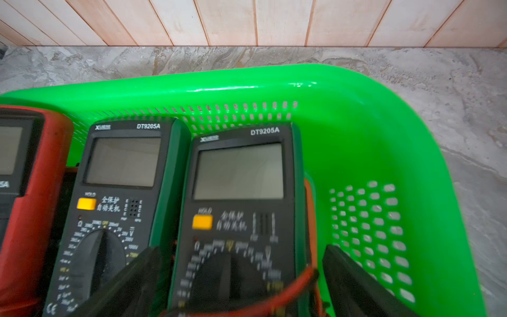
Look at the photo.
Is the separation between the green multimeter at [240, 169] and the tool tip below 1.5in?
No
